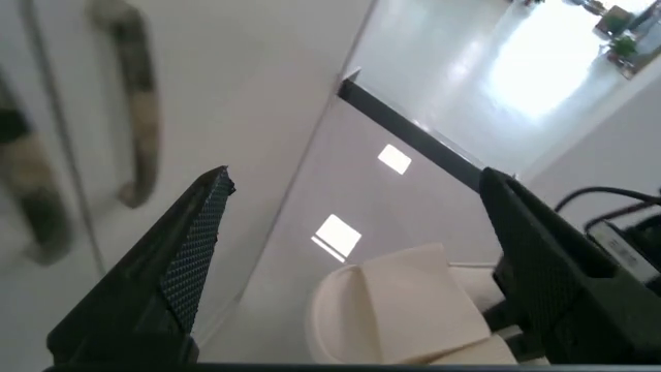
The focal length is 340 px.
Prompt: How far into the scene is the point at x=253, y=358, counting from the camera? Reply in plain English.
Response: The distance between the lens and the point at x=253, y=358 is 74.9 cm.

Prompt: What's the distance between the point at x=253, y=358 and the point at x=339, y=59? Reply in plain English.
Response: A string stretched from the point at x=253, y=358 to the point at x=339, y=59 would measure 66.0 cm.

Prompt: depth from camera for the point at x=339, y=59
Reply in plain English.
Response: The point at x=339, y=59 has a depth from the camera of 40.3 cm.

